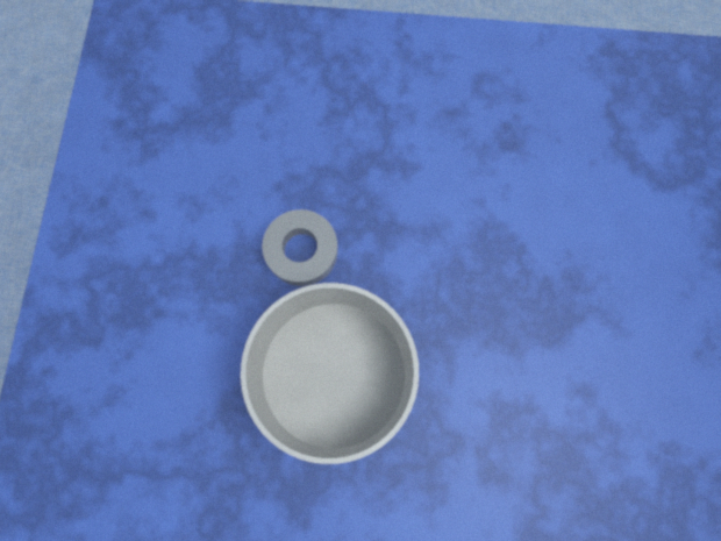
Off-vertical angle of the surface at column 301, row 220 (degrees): 90
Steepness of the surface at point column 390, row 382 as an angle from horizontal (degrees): 0
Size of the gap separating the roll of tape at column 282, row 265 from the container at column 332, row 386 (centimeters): 1.8
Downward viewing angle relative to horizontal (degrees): 77
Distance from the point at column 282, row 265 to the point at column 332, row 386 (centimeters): 11.5
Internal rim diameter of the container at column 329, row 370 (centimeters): 12.4
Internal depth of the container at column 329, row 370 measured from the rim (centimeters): 7.1
